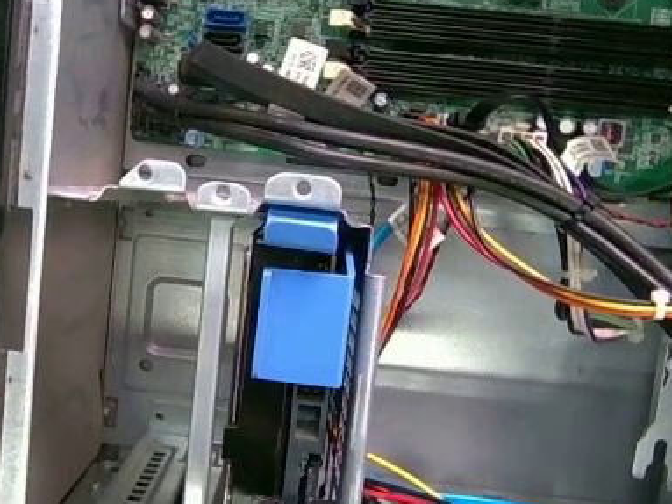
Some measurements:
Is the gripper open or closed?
Can't tell, no gripper is clearly visible.

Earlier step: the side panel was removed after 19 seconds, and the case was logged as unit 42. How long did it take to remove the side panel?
19 seconds.

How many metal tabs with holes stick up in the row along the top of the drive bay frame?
Three.

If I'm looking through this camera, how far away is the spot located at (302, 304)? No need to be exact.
161 mm

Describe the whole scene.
This is the inside of a metal computer case. A green circuit board with dark slots runs along the top, with thick black cables and thin coloured wires crossing in front of it. Below are bare metal panels and a drive bay area with bright blue plastic parts.

